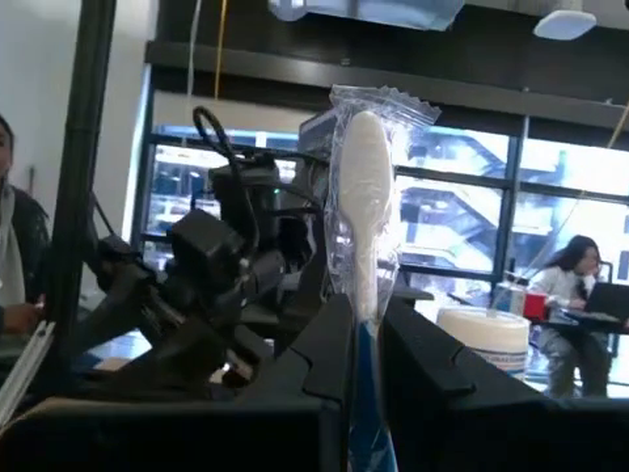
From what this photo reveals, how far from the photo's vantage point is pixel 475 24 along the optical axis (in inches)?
132.31

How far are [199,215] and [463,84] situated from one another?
11.401 ft

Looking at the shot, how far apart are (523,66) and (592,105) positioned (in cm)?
65.2

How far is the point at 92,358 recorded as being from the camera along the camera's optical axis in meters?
0.72

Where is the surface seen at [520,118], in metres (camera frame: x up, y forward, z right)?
(0.981, 3.487, 1.727)

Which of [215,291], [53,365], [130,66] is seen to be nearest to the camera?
[215,291]

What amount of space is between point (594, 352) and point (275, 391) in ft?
10.38

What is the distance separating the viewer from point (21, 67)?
2.80 m

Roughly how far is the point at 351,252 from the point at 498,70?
150.37 inches

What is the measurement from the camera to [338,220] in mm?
116

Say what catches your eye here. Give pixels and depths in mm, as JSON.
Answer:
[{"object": "wrapped toothbrush", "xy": [361, 184], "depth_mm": 117}]

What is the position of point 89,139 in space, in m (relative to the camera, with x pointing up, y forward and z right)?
(0.137, 0.612, -0.321)

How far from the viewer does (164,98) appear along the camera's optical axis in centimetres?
358.5

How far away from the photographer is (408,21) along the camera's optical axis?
3118 millimetres

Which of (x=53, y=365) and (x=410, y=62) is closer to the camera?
(x=53, y=365)

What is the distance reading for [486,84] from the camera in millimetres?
3374

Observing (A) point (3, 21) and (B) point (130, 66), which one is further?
(B) point (130, 66)

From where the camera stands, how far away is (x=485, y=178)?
3.60m
